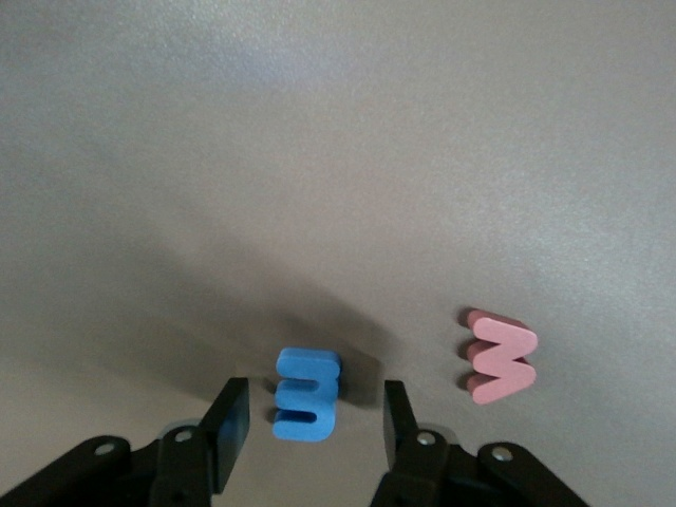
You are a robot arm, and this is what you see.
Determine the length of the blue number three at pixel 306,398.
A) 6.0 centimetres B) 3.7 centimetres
B
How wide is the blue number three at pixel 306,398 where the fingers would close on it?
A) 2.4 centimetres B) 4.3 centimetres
A
